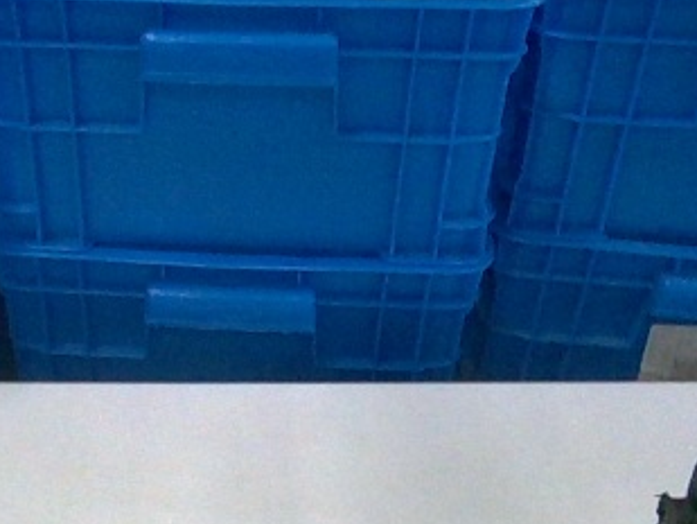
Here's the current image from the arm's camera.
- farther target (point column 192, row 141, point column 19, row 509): point column 192, row 141
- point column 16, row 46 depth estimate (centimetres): 46.8
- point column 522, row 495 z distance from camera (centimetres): 46.6
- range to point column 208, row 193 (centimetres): 52.3
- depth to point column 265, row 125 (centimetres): 50.2
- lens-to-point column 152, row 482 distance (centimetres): 44.7
